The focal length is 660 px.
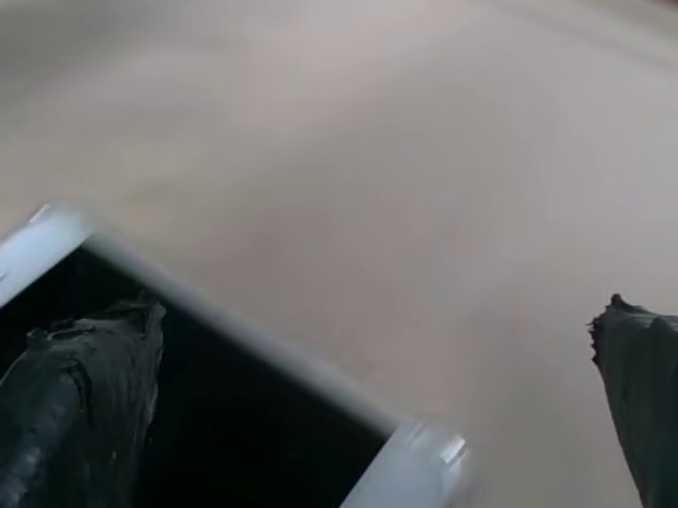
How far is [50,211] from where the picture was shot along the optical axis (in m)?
0.162

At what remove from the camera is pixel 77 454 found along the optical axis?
6.6cm

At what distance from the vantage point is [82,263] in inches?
5.97

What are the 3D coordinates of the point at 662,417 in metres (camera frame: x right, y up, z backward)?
(0.040, -0.020, -0.081)

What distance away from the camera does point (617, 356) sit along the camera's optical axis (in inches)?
3.72

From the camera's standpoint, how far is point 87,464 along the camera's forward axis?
0.222 ft

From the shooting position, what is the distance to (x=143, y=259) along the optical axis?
0.151 meters

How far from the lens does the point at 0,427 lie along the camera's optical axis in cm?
6.1

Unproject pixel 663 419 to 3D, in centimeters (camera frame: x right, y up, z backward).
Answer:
(4.0, -2.0, -8.1)

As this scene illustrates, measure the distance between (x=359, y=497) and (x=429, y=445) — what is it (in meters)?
0.016

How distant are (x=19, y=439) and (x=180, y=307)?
84 mm

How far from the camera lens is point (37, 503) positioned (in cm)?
5.8

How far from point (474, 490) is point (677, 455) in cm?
4.3

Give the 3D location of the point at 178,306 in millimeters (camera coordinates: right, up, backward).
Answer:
(-35, -12, -143)

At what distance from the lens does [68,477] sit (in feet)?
0.208
